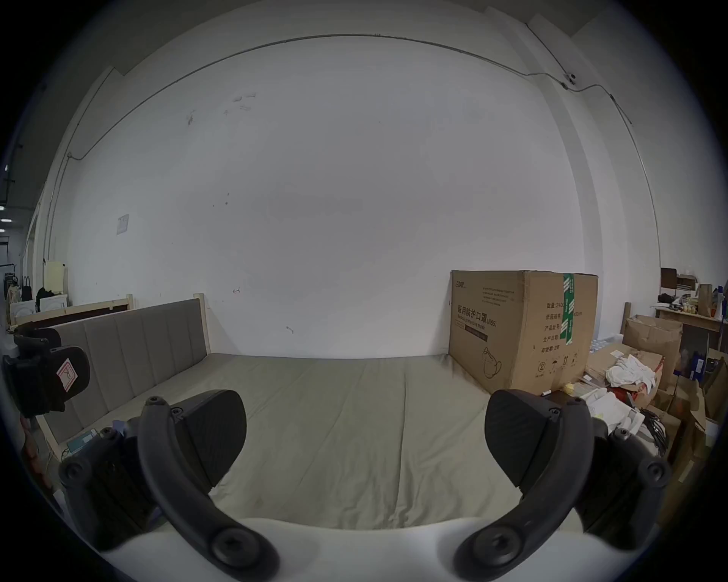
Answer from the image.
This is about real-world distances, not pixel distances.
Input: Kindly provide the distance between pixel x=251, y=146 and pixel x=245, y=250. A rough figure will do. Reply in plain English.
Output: Pixel x=251, y=146 and pixel x=245, y=250 sit about 70cm from each other.
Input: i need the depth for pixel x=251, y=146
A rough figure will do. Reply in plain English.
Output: From the lens, pixel x=251, y=146 is about 105cm away.
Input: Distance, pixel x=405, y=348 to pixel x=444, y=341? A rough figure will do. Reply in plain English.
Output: The distance of pixel x=405, y=348 from pixel x=444, y=341 is about 24cm.
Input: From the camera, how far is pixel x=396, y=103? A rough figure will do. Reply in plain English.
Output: In camera coordinates, pixel x=396, y=103 has a depth of 105cm.
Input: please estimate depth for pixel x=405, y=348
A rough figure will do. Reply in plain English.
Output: From where the picture was taken, pixel x=405, y=348 is about 119cm away.
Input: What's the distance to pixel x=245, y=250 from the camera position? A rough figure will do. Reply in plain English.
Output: By my estimate, pixel x=245, y=250 is 111cm from the camera.
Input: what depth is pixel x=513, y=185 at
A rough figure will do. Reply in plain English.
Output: Pixel x=513, y=185 appears at a camera distance of 112cm.
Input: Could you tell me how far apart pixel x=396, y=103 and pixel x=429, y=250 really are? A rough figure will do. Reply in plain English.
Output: The estimated distance from pixel x=429, y=250 to pixel x=396, y=103 is 103cm.
